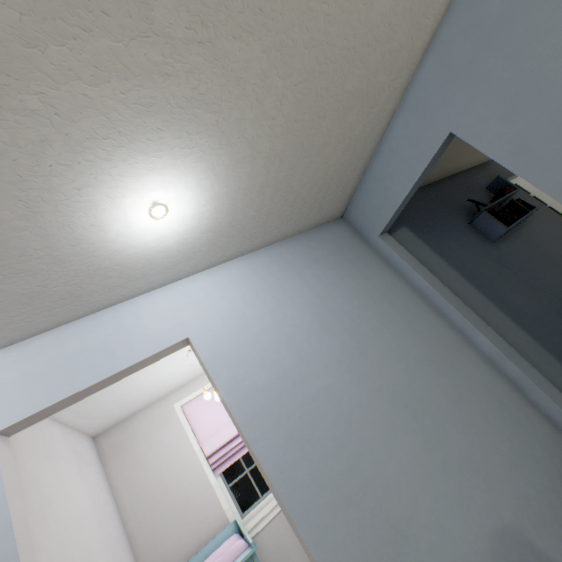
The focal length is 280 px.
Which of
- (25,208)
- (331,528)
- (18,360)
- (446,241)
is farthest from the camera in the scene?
(446,241)

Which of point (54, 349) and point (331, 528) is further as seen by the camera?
point (54, 349)

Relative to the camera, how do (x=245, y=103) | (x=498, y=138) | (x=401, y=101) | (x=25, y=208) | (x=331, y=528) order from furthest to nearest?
1. (x=401, y=101)
2. (x=498, y=138)
3. (x=331, y=528)
4. (x=245, y=103)
5. (x=25, y=208)

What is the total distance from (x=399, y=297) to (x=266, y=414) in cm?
137

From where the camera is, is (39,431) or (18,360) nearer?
(18,360)

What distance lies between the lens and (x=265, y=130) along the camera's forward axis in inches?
54.7

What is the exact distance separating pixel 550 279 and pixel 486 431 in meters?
2.00

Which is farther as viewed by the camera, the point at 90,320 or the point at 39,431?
the point at 39,431

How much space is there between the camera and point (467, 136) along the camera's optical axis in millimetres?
1642

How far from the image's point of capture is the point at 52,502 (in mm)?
1710

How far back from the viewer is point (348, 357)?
1.82 metres

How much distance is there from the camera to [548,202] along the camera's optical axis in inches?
172

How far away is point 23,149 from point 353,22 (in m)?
1.39

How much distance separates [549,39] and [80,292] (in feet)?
8.32

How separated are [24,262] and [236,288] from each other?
1.10m

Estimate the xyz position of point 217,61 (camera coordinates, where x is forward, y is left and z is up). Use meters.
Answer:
(1.03, 0.23, 0.80)

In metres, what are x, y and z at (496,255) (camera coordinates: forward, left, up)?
(2.83, -2.17, 0.25)

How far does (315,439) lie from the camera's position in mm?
1499

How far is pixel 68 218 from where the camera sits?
1.14m

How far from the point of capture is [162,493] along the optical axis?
2.94 m

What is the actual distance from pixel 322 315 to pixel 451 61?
65.3 inches

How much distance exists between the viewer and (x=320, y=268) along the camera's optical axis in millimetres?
2227

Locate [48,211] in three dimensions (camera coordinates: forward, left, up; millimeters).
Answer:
(1072, 886, 266)
